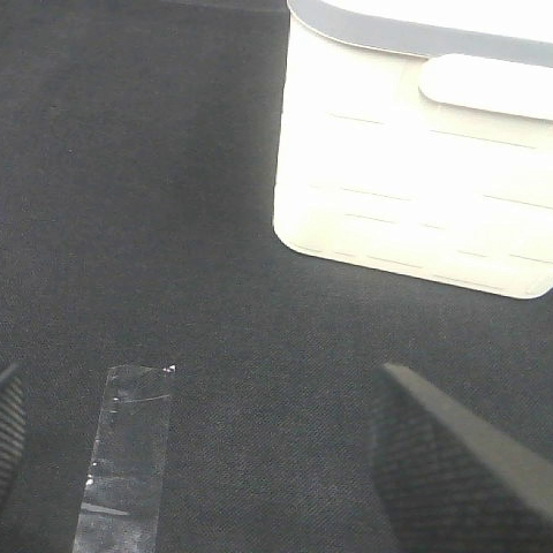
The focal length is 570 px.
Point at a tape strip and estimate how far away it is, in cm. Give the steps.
Pixel: (130, 451)
Endpoints: (91, 455), (164, 464)
Apparent size = √((164 − 91)² + (464 − 455)²) = 74 px
Physical size ≈ 4.4 cm
Depth = focal length × physical size ÷ apparent size = 570 × 4.4 ÷ 74 = 33.9 cm
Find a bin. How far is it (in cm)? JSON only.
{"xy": [416, 161], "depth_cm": 35.1}
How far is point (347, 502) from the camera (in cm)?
33.5
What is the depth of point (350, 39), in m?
0.299
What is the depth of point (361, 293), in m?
0.430
